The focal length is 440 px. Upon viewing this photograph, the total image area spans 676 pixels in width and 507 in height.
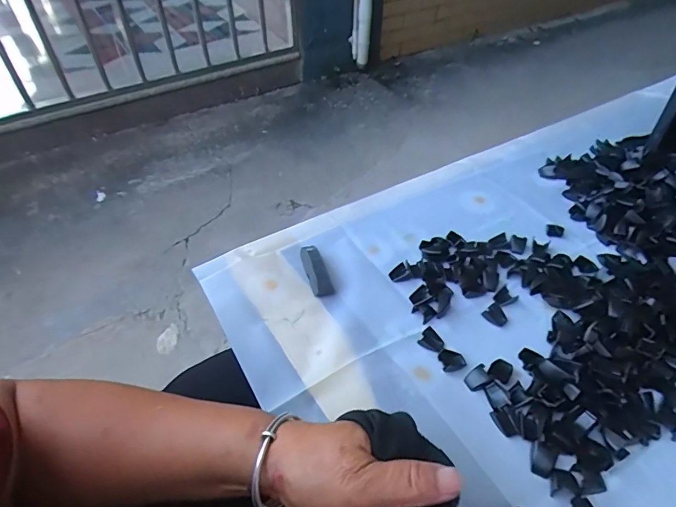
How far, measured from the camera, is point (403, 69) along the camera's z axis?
192.5cm

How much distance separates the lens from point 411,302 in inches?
18.18

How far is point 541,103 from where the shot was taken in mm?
1643

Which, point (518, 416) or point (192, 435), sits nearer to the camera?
point (192, 435)

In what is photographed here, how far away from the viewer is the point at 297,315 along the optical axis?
45.4cm

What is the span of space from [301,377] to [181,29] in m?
1.712

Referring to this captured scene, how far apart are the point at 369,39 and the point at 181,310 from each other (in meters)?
1.369

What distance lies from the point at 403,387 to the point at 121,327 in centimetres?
86.1

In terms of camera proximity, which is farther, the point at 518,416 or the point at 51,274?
the point at 51,274

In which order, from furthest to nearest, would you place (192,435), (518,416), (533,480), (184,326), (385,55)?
1. (385,55)
2. (184,326)
3. (518,416)
4. (533,480)
5. (192,435)

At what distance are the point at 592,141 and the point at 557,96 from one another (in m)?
1.131

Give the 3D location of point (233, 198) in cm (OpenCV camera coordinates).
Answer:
(-32.3, -16.9, 134.7)

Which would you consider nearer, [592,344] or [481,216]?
[592,344]

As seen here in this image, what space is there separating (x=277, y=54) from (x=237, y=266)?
137.5cm

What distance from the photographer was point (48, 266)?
114.2 centimetres

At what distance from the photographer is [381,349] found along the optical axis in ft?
1.363

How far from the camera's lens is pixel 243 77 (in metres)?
1.624

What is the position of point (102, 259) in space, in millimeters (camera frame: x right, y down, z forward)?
(-638, 17, 1181)

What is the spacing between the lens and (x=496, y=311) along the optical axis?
0.449m

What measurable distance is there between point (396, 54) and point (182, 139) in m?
1.055

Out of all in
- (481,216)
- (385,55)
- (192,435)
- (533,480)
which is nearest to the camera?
(192,435)

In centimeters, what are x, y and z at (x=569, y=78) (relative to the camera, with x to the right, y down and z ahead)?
(90.2, -68.4, 170.2)

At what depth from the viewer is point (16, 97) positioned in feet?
6.426
